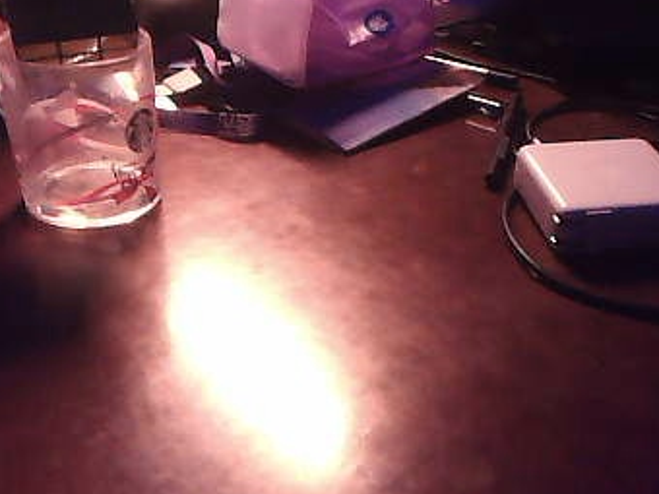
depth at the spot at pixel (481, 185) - 52.7 cm.
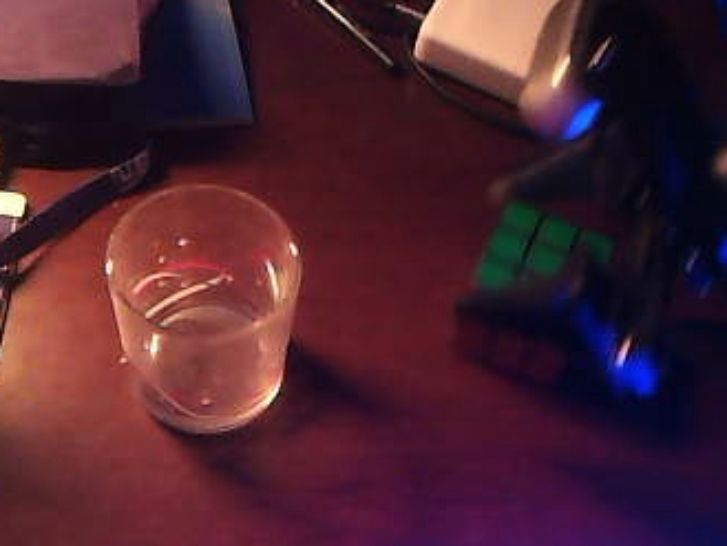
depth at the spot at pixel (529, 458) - 48.3 cm.
